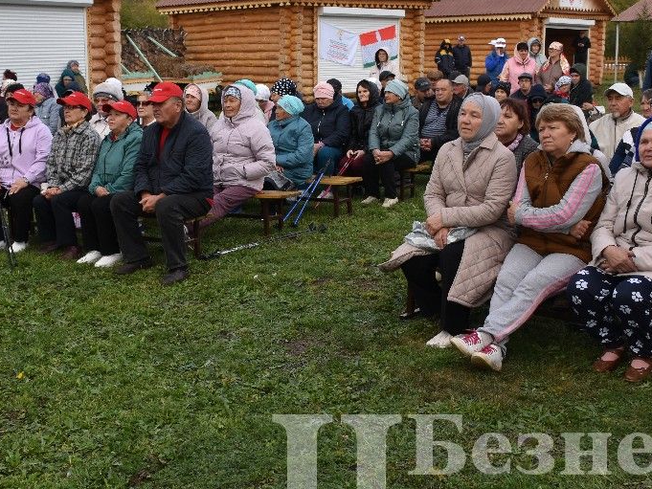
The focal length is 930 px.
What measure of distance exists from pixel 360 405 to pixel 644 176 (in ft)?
6.78

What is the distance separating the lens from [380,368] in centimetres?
538

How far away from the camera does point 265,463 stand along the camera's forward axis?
167 inches

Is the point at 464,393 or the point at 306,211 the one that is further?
the point at 306,211

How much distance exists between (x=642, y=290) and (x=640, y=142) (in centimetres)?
84

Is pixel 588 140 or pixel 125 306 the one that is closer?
pixel 588 140

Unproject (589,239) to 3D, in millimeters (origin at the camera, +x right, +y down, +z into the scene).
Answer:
(1541, -29, 5479)

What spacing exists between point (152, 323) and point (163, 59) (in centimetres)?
1933

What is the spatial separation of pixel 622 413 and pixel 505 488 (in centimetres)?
105

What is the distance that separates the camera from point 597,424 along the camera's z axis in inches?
181

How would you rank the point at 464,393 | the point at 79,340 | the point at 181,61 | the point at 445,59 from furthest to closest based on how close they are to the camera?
1. the point at 181,61
2. the point at 445,59
3. the point at 79,340
4. the point at 464,393

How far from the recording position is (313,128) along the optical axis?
36.2 feet

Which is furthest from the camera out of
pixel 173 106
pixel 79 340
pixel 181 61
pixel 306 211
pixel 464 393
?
pixel 181 61

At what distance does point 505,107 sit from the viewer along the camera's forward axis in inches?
242

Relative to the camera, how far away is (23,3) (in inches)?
634

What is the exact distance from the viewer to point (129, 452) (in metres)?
4.42

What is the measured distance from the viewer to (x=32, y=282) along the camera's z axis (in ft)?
24.4

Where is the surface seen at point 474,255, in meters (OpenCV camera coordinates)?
(0.89, 0.06, 5.62)

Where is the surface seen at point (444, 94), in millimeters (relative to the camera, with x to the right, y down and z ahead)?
(1390, -1764, 10878)

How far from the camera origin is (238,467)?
167 inches

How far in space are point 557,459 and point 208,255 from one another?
4.47m

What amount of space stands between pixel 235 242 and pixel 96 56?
1037 centimetres

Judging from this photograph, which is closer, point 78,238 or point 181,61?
point 78,238
